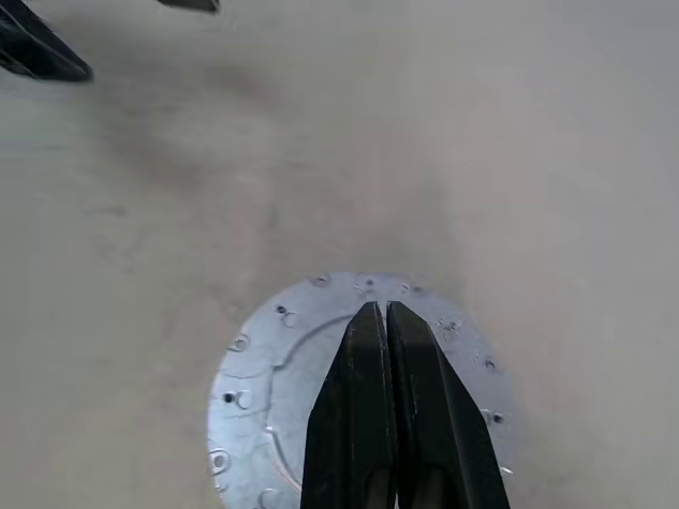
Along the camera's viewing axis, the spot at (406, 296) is 14 cm out.
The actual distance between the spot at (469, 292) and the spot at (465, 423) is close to 14 cm.
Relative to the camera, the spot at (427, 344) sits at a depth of 8 cm.
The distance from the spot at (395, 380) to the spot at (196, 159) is 20 cm.
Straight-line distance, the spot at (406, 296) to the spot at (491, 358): 3 cm.
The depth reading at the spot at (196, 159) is 23 cm.
